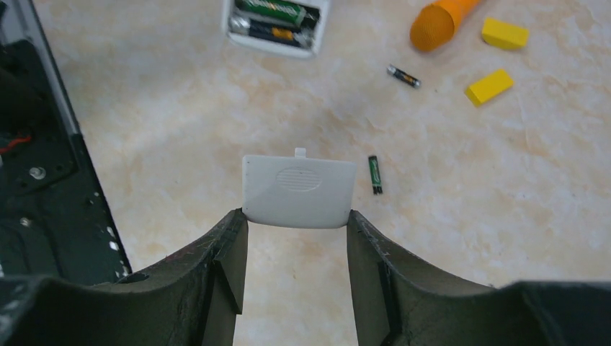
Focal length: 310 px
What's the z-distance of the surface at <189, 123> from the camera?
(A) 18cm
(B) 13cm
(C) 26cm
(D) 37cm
D
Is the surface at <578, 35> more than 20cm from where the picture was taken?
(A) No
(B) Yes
B
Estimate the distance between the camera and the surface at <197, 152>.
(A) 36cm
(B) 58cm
A
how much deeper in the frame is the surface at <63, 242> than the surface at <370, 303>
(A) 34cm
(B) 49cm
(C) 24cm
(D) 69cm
C
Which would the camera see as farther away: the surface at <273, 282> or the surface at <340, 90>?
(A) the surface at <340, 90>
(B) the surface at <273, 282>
A
